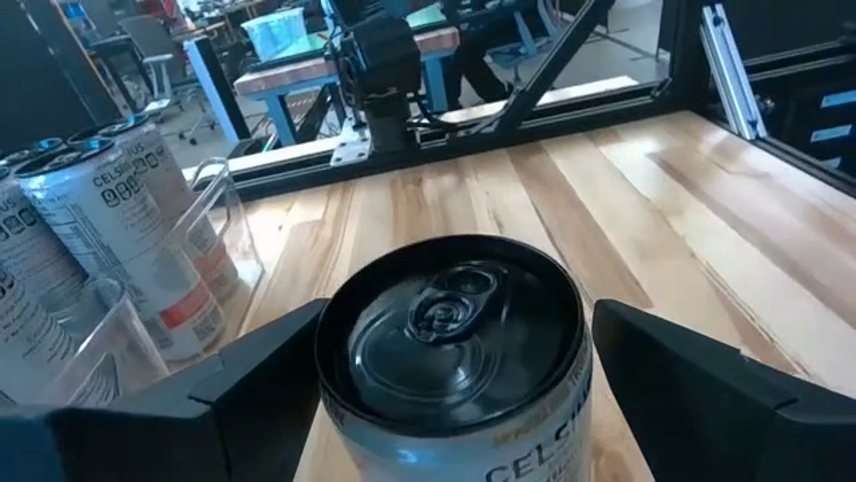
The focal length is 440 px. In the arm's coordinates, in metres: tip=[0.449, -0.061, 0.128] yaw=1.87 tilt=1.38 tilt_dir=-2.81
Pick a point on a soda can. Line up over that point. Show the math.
Soda can: at (36, 260)
Going straight down, the gripper lands at: (470, 320)
Offset right in the picture ~ -0.249 m
Offset up in the picture ~ 0.126 m
Picture right, in the arm's axes = (cos(yaw), sin(yaw)) = (cos(1.87), sin(1.87)) = (-0.295, 0.956)
Picture up, in the arm's axes = (-sin(yaw), cos(yaw)) = (-0.956, -0.295)
Move = offset right * picture right + offset up * picture up = -0.249 * (-0.295, 0.956) + 0.126 * (-0.956, -0.295) = (-0.047, -0.275) m
New position = tip + move = (0.449, -0.061) + (-0.047, -0.275) = (0.402, -0.336) m
Length of the move = sqrt((-0.047)**2 + (-0.275)**2) = 0.279 m
Lined up before moving (within 0.02 m)? 0.279 >= 0.02, so no
